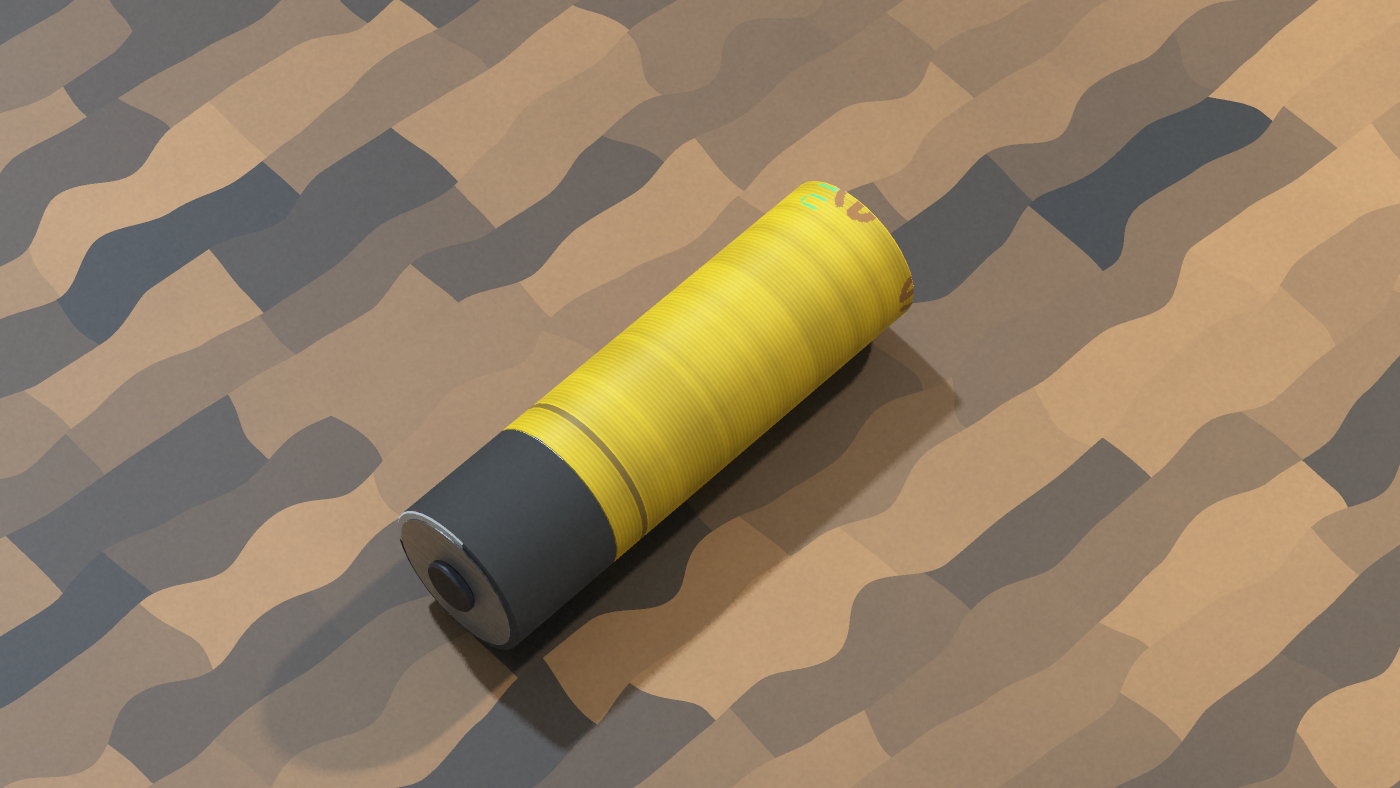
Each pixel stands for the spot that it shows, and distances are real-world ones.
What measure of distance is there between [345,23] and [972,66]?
85 millimetres

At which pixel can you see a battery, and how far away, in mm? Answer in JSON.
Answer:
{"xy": [655, 414], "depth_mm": 463}

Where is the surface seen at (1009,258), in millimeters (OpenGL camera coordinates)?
(40, 18, -501)

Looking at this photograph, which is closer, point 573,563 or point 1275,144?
point 573,563

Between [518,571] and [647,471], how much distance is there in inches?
0.82

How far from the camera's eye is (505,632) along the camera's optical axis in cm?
45.9

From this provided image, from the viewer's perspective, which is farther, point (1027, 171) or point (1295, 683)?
point (1027, 171)

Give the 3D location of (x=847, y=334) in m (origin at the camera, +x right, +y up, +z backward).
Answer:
(0.018, 0.007, -0.478)

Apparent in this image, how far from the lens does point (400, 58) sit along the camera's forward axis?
0.521 m

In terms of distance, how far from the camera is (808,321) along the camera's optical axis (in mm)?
474

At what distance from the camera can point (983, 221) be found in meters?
0.505

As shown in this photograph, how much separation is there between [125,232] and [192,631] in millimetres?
62

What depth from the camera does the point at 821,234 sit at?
0.477 meters

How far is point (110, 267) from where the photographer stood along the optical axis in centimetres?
50.1

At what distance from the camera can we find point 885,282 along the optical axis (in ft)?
1.573

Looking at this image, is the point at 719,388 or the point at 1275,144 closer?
the point at 719,388

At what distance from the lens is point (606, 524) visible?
1.509 ft
